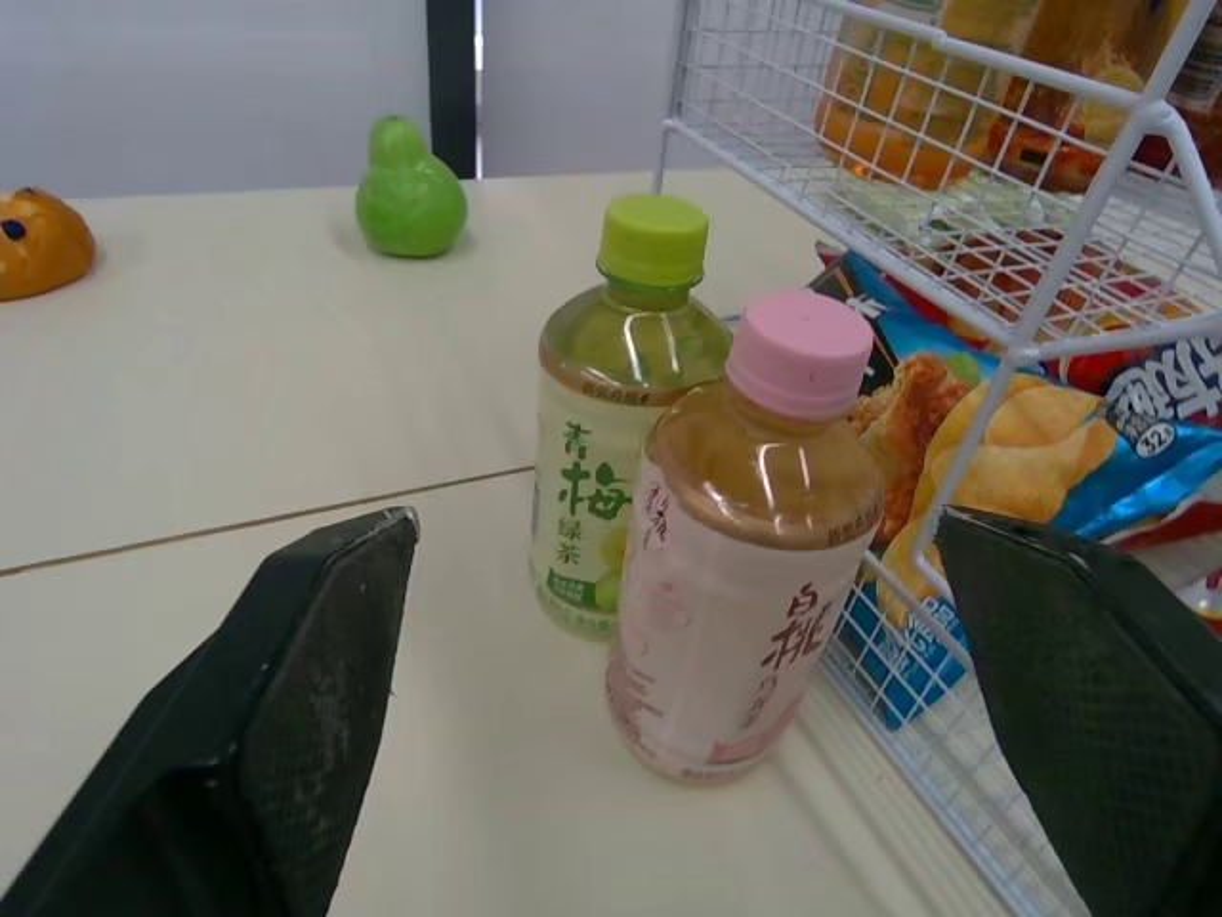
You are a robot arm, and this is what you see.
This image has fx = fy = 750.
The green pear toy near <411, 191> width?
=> About 7 cm.
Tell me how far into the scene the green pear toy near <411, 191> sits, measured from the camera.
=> About 48 cm.
